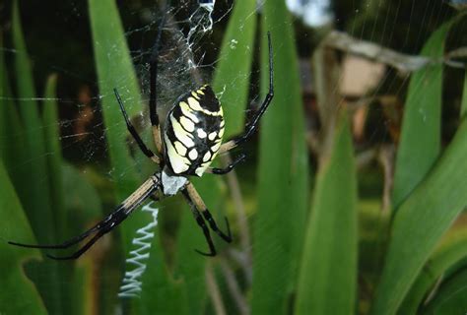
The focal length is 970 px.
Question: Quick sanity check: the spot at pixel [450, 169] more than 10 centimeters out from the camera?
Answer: Yes.

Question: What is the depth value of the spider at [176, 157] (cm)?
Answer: I'd say 21.3 centimeters.

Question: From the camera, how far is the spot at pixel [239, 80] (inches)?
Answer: 8.6 inches from the camera.

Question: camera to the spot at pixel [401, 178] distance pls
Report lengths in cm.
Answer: The camera is 21.6 centimeters from the spot at pixel [401, 178].

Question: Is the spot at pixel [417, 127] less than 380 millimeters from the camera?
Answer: Yes.

